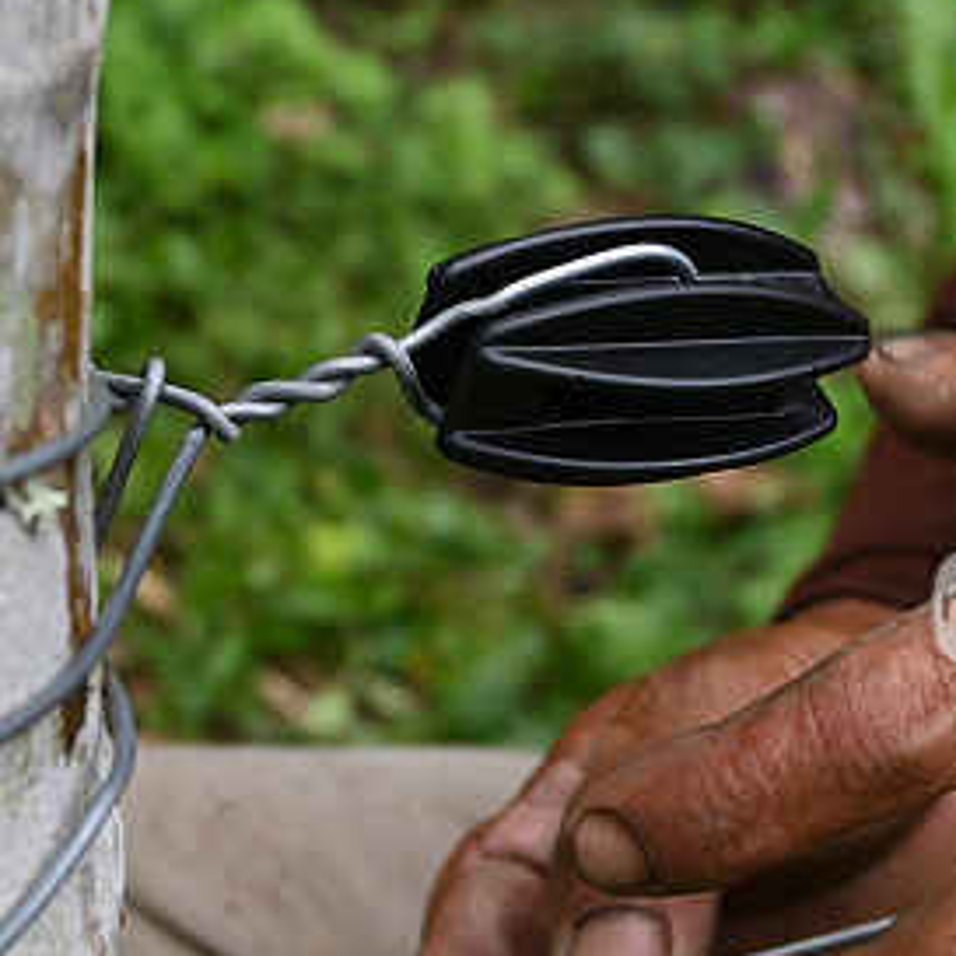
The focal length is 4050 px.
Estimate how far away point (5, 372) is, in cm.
70.0
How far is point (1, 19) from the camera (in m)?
0.677
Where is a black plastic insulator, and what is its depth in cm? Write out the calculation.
Pixel: (639, 355)
Edges: (418, 372), (870, 330)
Size in the image = √((870 − 418)² + (372 − 330)²) = 454 px
True size ≈ 8.8 cm
Depth = focal length × true size / size in the image = 4050 × 8.8 / 454 = 78.5 cm
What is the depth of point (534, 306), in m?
0.782
